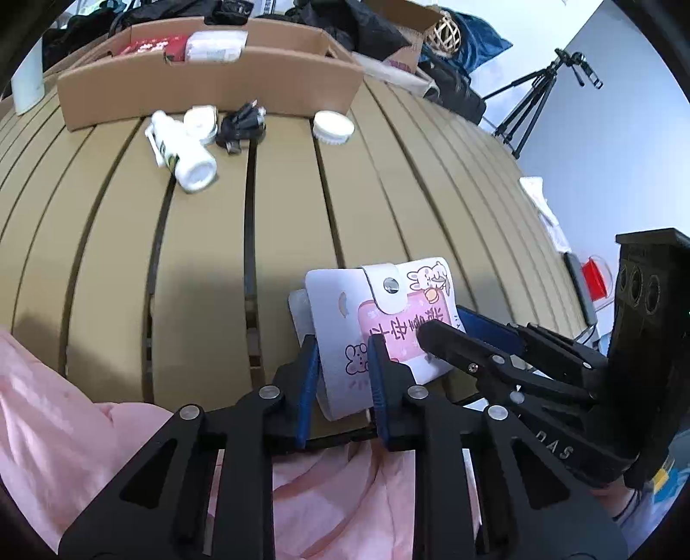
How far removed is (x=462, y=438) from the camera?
0.061m

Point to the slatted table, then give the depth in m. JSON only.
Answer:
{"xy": [207, 267], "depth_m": 0.135}

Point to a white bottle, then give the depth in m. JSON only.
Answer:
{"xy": [183, 151], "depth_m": 0.135}

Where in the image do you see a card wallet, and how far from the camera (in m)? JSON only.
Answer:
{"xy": [371, 319], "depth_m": 0.133}

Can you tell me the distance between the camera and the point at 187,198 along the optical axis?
0.148m

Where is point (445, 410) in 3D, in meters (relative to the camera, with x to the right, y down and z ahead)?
(0.031, 0.041, 0.068)

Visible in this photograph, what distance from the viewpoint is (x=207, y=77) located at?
158 millimetres

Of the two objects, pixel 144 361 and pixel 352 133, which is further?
pixel 352 133

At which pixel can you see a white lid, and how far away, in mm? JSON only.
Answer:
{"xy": [333, 127], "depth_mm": 221}

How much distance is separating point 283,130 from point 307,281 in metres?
0.167

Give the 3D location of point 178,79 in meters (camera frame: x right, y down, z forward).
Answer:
(-0.140, -0.166, 0.147)

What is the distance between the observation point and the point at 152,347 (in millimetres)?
104

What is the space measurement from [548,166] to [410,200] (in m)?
1.862

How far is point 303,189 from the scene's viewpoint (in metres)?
0.188

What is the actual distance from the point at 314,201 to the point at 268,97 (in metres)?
0.123

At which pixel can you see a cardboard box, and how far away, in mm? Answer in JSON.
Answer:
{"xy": [207, 93], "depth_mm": 173}

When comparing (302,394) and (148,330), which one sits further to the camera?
(148,330)

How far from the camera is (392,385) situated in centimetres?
8.4

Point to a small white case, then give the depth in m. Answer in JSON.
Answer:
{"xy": [201, 125], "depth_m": 0.159}

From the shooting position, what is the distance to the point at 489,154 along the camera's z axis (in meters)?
0.436

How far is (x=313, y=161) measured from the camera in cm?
20.8

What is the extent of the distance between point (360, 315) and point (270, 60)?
21.7 cm

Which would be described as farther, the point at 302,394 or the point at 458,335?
the point at 458,335
